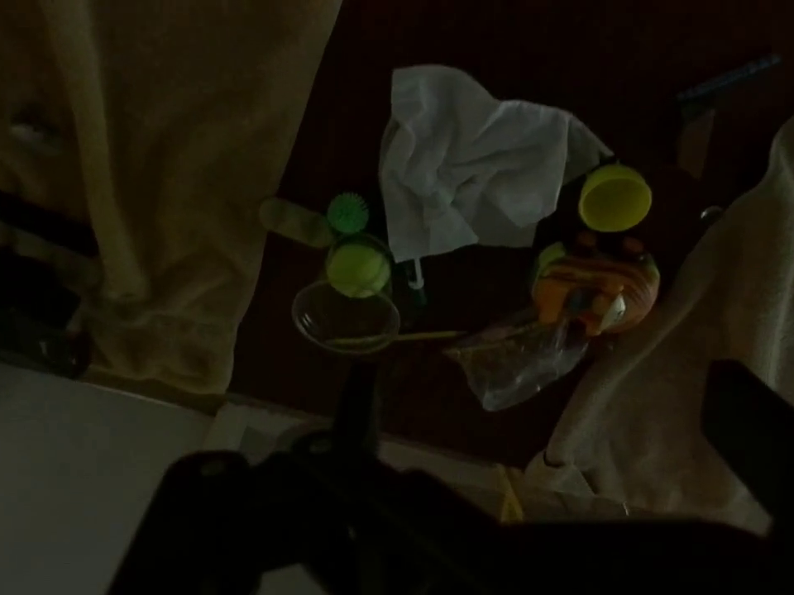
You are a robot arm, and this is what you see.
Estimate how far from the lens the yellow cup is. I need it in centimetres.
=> About 52.2 cm
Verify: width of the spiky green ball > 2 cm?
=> Yep
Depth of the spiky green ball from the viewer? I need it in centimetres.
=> About 55.0 cm
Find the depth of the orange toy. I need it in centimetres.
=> About 55.8 cm
